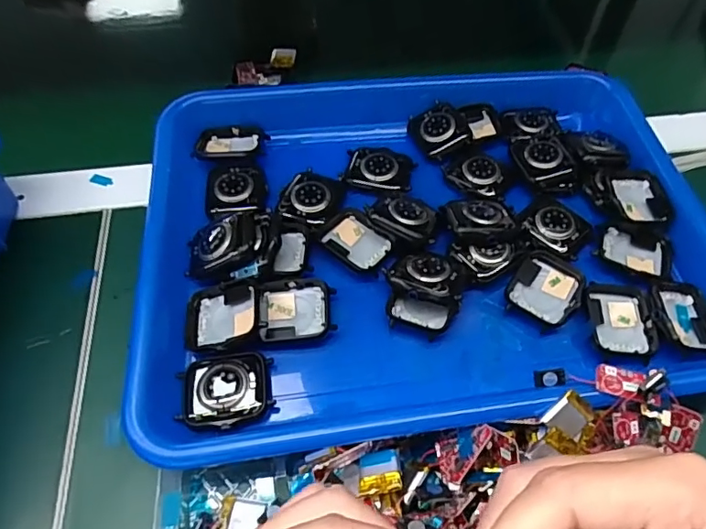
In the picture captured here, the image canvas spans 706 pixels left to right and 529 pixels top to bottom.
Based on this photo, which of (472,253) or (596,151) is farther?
(596,151)

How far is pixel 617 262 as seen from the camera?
12.04 inches

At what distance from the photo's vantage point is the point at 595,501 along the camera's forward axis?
0.139m

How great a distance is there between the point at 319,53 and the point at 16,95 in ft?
2.629

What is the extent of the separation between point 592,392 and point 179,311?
0.713 feet

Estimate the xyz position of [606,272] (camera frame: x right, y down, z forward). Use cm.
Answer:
(15.0, 0.5, 29.9)

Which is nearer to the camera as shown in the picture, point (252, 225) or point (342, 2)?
point (252, 225)

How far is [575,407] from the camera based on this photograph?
0.234 metres

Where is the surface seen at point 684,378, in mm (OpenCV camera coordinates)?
(175, 60, 264)

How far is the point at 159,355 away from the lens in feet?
0.873

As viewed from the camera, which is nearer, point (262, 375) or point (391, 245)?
point (262, 375)

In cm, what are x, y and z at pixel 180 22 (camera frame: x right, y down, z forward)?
(-37.1, -52.6, 115.5)

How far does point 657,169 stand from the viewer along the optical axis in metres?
0.330

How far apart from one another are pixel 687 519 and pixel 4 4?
1.576 meters

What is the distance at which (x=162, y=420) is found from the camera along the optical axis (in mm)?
249

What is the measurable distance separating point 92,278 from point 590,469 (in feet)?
0.974

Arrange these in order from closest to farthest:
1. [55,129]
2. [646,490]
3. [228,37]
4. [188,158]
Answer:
[646,490], [188,158], [228,37], [55,129]

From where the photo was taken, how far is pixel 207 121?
355mm

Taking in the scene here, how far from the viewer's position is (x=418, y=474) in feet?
0.792

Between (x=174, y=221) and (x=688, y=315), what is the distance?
302 mm

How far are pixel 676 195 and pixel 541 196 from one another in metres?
0.083

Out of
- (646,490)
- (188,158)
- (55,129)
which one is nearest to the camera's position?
(646,490)

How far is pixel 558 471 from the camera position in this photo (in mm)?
145
